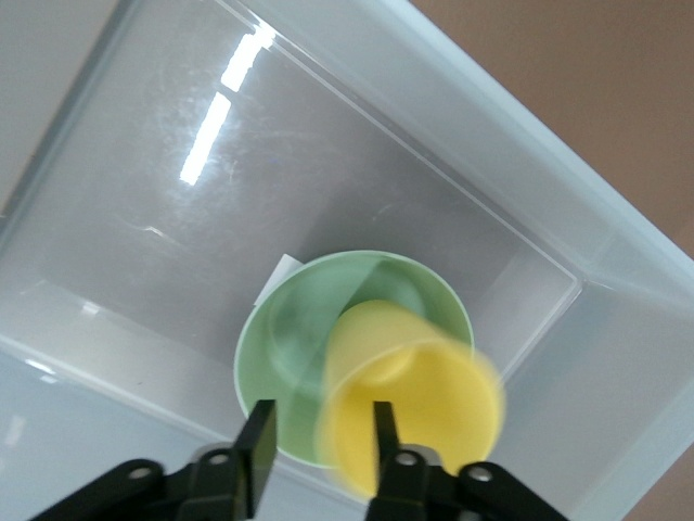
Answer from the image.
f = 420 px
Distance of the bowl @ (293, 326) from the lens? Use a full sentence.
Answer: The bowl @ (293, 326) is at a depth of 0.247 metres.
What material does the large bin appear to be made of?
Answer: Translucent plastic
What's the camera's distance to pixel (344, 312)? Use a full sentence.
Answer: The camera's distance to pixel (344, 312) comes out to 0.247 metres.
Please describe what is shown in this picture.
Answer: A black two-fingered gripper is positioned over a translucent plastic bin containing a green, round, open container and a blurred yellow cup.
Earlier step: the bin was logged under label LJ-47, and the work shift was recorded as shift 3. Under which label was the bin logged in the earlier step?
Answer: The bin was logged under label LJ-47.
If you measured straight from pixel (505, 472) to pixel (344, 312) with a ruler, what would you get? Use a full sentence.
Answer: The distance of pixel (505, 472) from pixel (344, 312) is about 0.146 metres.
